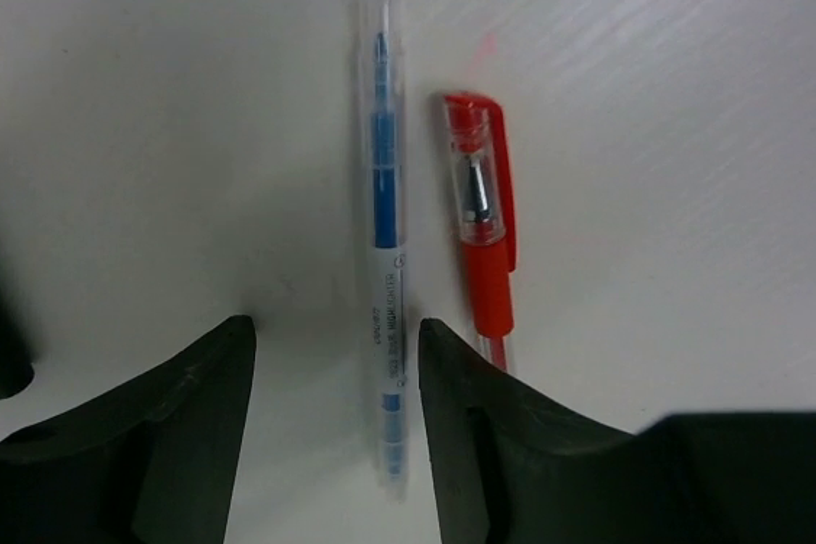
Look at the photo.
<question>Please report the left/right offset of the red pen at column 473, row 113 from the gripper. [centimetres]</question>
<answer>right by 3.0</answer>
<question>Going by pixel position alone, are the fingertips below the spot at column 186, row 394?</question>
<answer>no</answer>
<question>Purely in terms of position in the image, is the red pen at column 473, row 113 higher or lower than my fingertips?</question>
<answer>higher</answer>
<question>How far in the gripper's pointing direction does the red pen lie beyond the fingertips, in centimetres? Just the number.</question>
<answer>1.4</answer>
